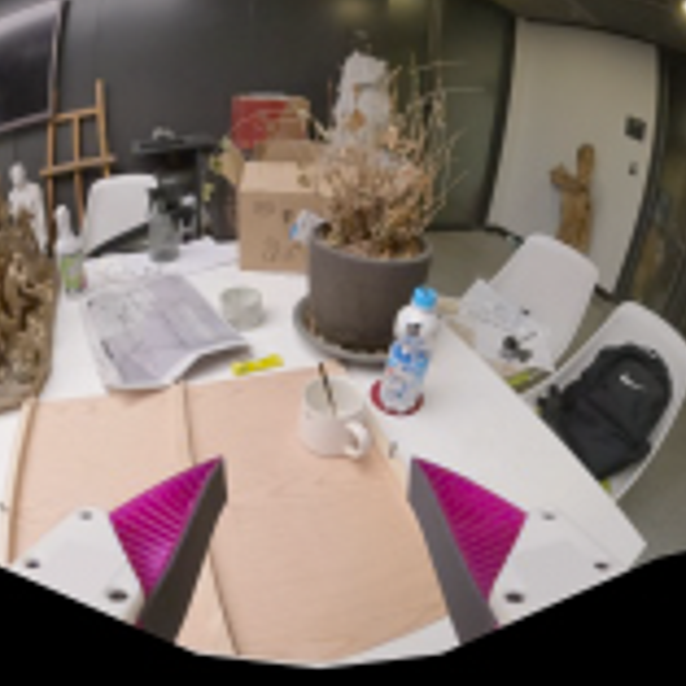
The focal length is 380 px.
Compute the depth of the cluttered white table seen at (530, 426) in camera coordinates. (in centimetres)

That's 61 cm.

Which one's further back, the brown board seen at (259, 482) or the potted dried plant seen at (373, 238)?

Farther: the potted dried plant

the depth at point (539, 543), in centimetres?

The camera is 8 cm from point (539, 543).

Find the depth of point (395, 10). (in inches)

88 in.

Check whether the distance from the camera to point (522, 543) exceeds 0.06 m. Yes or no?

Yes.

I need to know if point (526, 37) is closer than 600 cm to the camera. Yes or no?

Yes.

